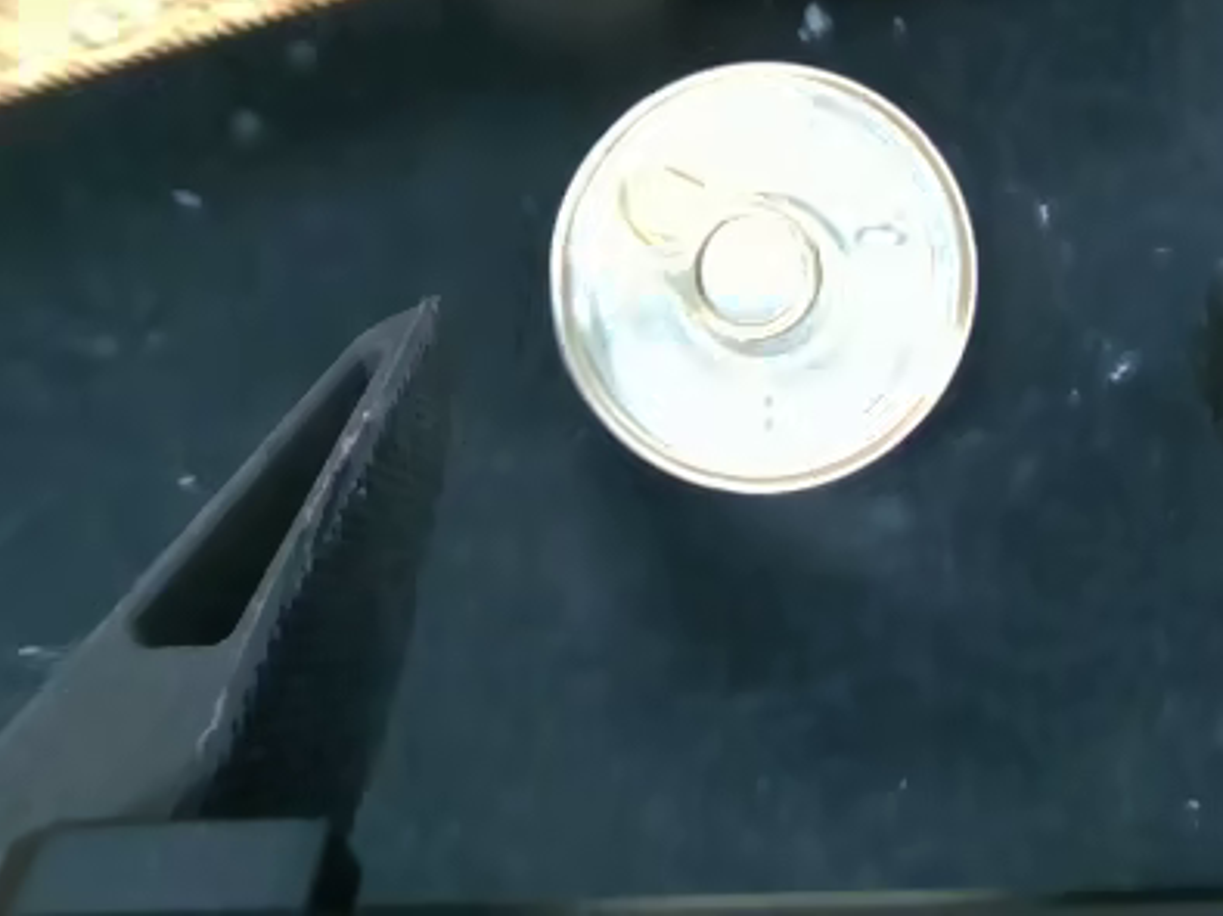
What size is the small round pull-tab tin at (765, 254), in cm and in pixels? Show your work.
Real size ~ 6.5 cm
Edges: (765, 63), (765, 492)
Size in pixels = 492 - 63 = 429 px
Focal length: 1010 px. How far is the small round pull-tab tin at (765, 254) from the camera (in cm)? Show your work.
Distance from the camera = focal length * real size / size in pixels = 1010 * 6.5 / 429 = 15.3 cm
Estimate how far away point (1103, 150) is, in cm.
19.4
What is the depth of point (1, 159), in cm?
17.2
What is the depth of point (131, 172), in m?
0.17
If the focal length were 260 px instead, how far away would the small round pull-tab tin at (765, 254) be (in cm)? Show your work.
Distance from the camera = focal length * real size / size in pixels = 260 * 6.5 / 429 = 3.9 cm
